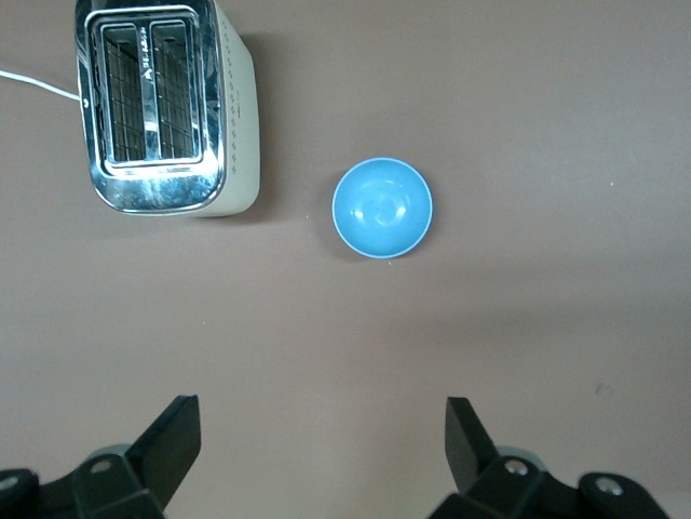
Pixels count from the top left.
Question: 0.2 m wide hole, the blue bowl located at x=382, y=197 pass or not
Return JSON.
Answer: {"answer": true}

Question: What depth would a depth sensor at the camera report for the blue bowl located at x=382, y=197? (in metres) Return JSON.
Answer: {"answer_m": 0.597}

